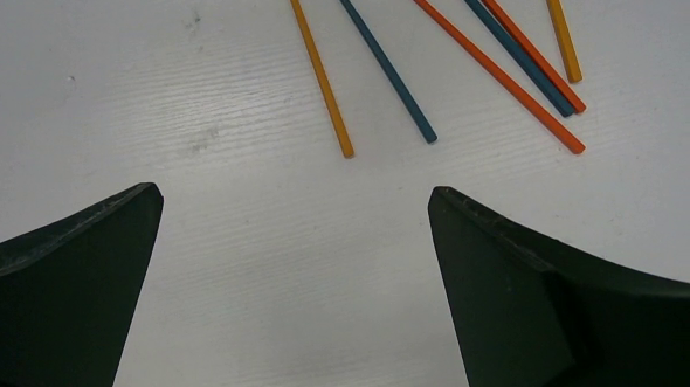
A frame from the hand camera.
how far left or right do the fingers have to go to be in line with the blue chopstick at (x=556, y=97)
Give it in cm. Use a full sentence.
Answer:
The horizontal offset in the image from the tool tip to the blue chopstick at (x=556, y=97) is 16.7 cm to the right.
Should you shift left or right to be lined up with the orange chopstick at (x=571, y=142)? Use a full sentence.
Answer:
The lateral correction needed for the orange chopstick at (x=571, y=142) is to the right.
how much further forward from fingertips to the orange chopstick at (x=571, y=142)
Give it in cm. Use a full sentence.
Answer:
The fingertips would come level with the orange chopstick at (x=571, y=142) after a forward move of 10.7 cm.
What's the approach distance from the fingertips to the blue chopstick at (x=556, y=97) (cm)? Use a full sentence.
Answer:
The remaining forward travel before the fingers are even with the blue chopstick at (x=556, y=97) is 13.3 cm.
